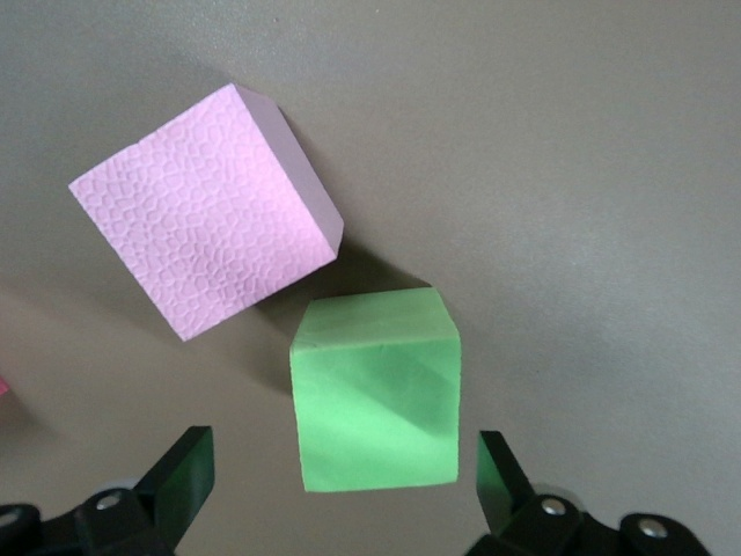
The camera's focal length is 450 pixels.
Prompt: Give the two-axis move, ignoring depth, that centers the gripper on the pink block at (214, 209). Give it in centimetres.
Response: left: 3.7 cm, up: 8.7 cm

Prompt: wrist view, fingers at the green block at (374, 356), up or down?
Response: up

Prompt: Say whether the arm needs to shift left or right to align with the green block at (374, 356).
Response: right

